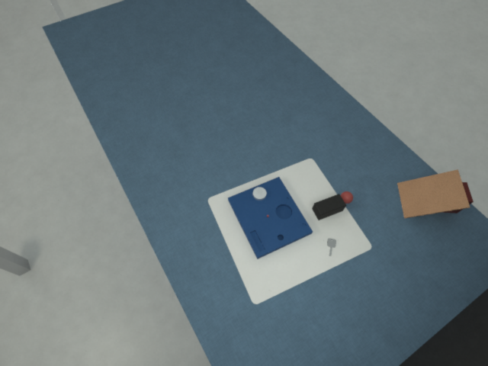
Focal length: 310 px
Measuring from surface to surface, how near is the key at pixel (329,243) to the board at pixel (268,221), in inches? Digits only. 2
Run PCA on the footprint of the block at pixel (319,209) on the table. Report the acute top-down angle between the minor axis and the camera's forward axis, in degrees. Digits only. 22
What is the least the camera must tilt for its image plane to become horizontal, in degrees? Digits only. 30
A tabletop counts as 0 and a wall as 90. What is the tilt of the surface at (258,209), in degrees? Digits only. 0
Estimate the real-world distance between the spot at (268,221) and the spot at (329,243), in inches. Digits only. 8
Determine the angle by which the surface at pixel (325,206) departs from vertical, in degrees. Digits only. 90
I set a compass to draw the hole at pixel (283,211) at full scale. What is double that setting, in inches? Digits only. 2
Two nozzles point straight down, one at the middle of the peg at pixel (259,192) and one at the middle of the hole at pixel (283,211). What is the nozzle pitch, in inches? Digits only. 4
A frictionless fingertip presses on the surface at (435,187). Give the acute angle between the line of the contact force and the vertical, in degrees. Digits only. 36
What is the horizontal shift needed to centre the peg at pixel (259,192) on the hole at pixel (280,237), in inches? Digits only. 6
